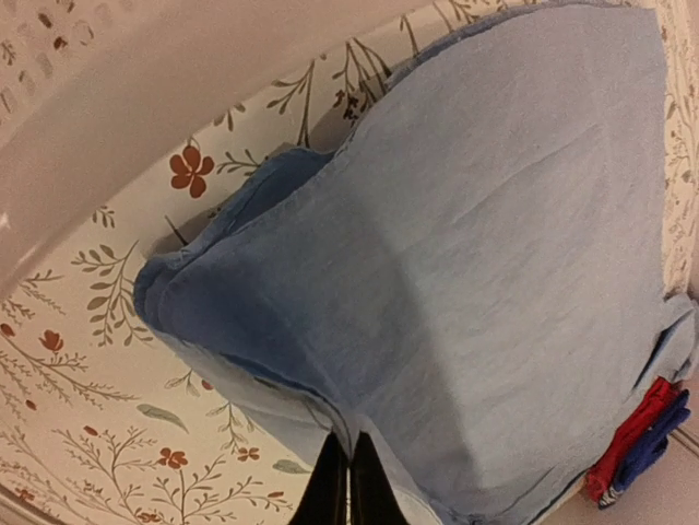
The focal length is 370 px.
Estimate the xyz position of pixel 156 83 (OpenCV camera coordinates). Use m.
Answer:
(-0.070, -0.064, 0.115)

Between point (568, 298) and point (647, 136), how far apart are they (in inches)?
6.11

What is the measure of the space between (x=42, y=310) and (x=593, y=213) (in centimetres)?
33.4

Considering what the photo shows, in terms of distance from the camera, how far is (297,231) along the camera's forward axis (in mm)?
153

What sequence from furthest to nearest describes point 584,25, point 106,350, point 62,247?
point 584,25 → point 106,350 → point 62,247

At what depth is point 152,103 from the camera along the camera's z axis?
11.7cm

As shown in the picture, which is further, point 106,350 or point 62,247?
point 106,350

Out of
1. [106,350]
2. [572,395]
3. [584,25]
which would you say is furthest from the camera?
[572,395]

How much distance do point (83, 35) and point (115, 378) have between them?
0.151 metres

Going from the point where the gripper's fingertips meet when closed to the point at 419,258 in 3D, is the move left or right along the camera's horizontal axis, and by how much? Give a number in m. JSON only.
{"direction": "right", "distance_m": 0.036}

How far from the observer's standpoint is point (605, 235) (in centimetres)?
24.3

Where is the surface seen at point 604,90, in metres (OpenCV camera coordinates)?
(0.175, -0.113, 0.193)

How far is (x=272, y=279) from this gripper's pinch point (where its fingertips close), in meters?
0.082

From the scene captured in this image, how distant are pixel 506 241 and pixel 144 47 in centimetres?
20.2

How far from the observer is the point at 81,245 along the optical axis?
0.125 m

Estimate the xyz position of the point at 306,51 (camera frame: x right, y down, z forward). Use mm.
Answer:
(-16, -80, 130)

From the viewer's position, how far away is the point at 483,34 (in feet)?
0.494

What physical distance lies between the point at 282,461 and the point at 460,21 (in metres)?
0.264

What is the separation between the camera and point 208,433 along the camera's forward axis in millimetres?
181

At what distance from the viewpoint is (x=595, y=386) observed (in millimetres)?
334

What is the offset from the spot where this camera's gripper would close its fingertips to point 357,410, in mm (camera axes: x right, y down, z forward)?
(6, 37, 110)

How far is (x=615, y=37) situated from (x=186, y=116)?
272mm

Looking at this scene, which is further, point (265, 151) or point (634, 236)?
point (634, 236)

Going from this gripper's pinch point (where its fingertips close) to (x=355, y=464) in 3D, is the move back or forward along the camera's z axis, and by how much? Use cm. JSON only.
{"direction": "back", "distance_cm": 1.9}

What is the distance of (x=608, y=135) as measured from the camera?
20.8 centimetres

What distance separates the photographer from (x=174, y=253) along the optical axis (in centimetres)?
13.9

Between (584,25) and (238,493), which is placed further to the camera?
(238,493)
